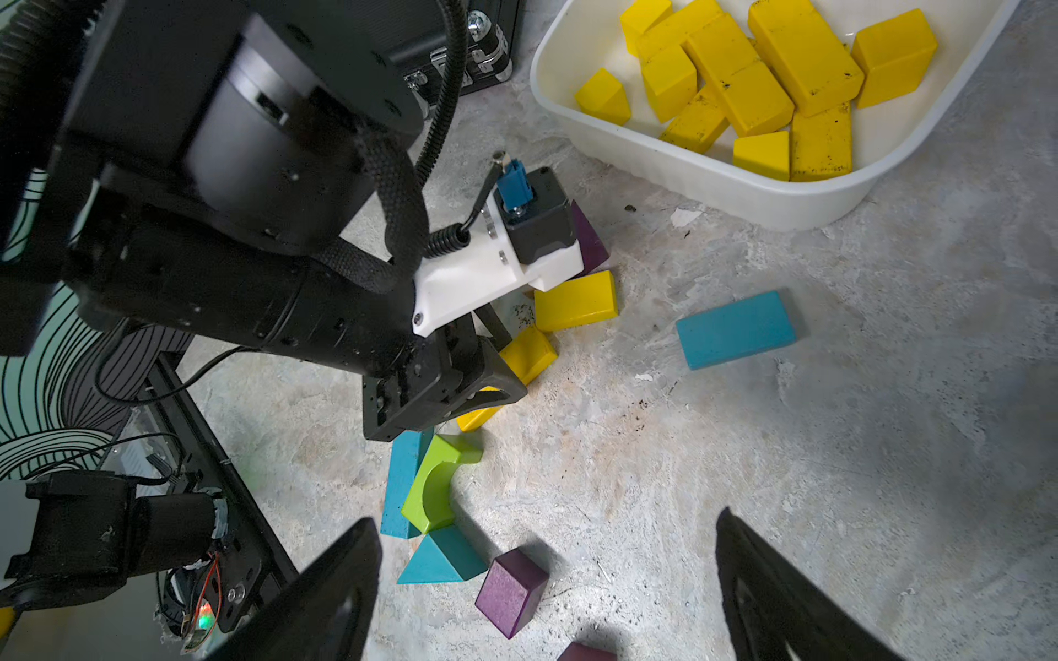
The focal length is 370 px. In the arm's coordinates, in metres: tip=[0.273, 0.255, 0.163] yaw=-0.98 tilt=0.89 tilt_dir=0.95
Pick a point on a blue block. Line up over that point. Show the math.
Blue block: pixel (747, 326)
Where the gripper would land: (641, 499)
Error right in the picture ≈ 0.072 m
Error up in the picture ≈ 0.091 m
Picture right, in the arm's axes = (cos(yaw), sin(yaw)) = (cos(-0.98), sin(-0.98)) = (0.557, -0.830)
Picture up, in the arm's axes = (-sin(yaw), cos(yaw)) = (0.830, 0.557)
Move = error right × picture right + error up × picture up = 0.072 × (0.557, -0.830) + 0.091 × (0.830, 0.557) = (0.116, -0.009) m
Goal = tip + move = (0.273, 0.255) + (0.116, -0.009) = (0.389, 0.246) m
Distance to move = √(0.116² + (-0.009)²) = 0.116 m
Lined up to begin with (within 0.02 m)? 0.116 ≥ 0.02, so no
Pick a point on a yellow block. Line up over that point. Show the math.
Yellow block: pixel (894, 47)
Where the gripper would land: (641, 499)
Error right in the picture ≈ 0.168 m
Error up in the picture ≈ 0.229 m
Picture right, in the arm's axes = (cos(yaw), sin(yaw)) = (cos(-0.98), sin(-0.98)) = (0.557, -0.830)
Picture up, in the arm's axes = (-sin(yaw), cos(yaw)) = (0.830, 0.557)
Move = error right × picture right + error up × picture up = 0.168 × (0.557, -0.830) + 0.229 × (0.830, 0.557) = (0.284, -0.012) m
Goal = tip + move = (0.273, 0.255) + (0.284, -0.012) = (0.557, 0.243) m
Distance to move = √(0.284² + (-0.012)²) = 0.284 m
Lined up to begin with (within 0.02 m)? 0.284 ≥ 0.02, so no
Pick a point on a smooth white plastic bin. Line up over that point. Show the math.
Smooth white plastic bin: pixel (582, 44)
Where the gripper would land: (641, 499)
Error right in the picture ≈ -0.013 m
Error up in the picture ≈ 0.320 m
Picture right, in the arm's axes = (cos(yaw), sin(yaw)) = (cos(-0.98), sin(-0.98)) = (0.557, -0.830)
Picture up, in the arm's axes = (-sin(yaw), cos(yaw)) = (0.830, 0.557)
Move = error right × picture right + error up × picture up = -0.013 × (0.557, -0.830) + 0.320 × (0.830, 0.557) = (0.258, 0.189) m
Goal = tip + move = (0.273, 0.255) + (0.258, 0.189) = (0.531, 0.444) m
Distance to move = √(0.258² + 0.189²) = 0.320 m
Lined up to begin with (within 0.02 m)? 0.320 ≥ 0.02, so no
